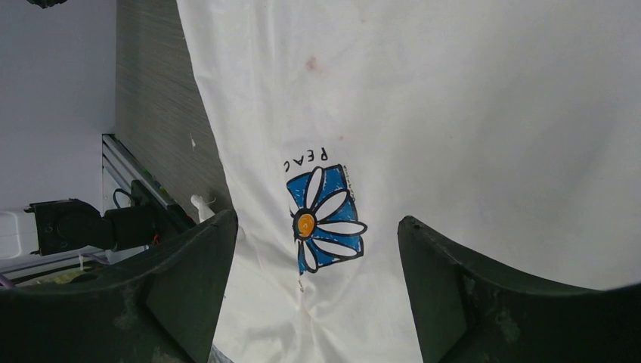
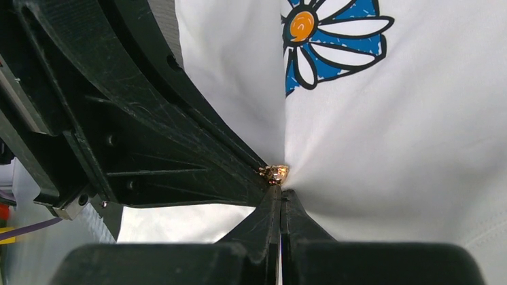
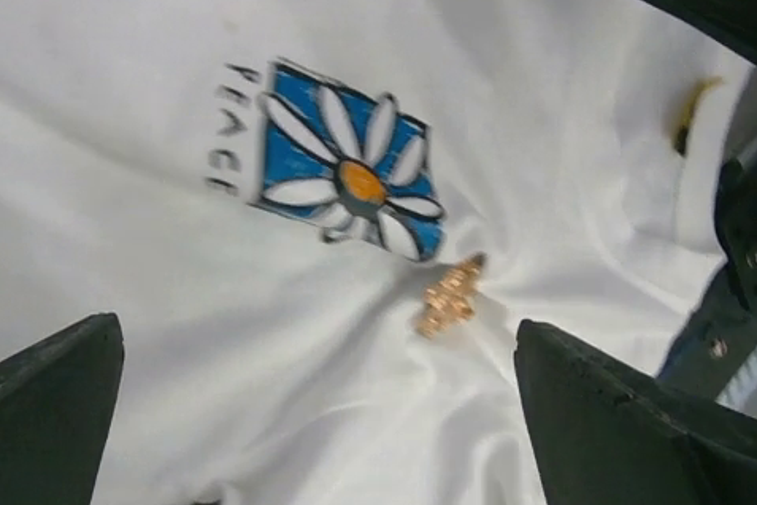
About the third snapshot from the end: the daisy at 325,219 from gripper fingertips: 8.9 cm
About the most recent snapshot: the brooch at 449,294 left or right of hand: right
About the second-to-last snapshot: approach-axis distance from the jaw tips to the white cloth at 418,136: 1.1 cm
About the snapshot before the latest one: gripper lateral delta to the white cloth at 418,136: right by 6.2 cm
